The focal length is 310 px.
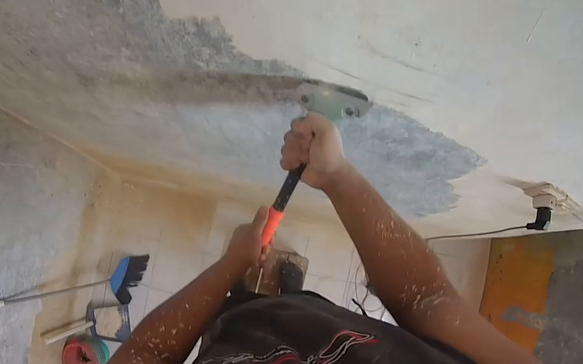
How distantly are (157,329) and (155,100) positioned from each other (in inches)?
16.29

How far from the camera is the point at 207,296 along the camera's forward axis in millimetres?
423

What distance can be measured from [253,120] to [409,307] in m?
0.410

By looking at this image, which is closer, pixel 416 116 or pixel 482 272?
pixel 416 116

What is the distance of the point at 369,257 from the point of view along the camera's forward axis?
0.389 m

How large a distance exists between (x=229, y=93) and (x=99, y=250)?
1.594 metres

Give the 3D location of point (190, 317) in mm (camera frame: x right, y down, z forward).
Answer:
(-138, 192, 385)

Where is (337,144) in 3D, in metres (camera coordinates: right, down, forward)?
(0.059, -0.048, 0.389)

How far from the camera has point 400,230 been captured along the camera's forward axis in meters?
0.371

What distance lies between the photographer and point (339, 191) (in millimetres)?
404

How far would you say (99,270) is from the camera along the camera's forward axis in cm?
157.5

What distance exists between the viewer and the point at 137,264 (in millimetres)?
1649

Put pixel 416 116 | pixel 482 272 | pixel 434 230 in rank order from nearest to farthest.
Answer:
pixel 416 116 < pixel 434 230 < pixel 482 272

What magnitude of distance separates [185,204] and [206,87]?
144.1 centimetres

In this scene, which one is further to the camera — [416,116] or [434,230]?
[434,230]

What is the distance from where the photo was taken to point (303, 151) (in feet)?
1.340

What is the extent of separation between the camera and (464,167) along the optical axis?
0.518 meters

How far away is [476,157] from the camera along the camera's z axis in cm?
46.1

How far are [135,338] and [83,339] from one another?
1.756 m

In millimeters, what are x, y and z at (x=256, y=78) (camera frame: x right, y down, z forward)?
(-44, -145, 413)

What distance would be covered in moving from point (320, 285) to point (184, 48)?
168.4cm

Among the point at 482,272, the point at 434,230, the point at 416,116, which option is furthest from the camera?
the point at 482,272
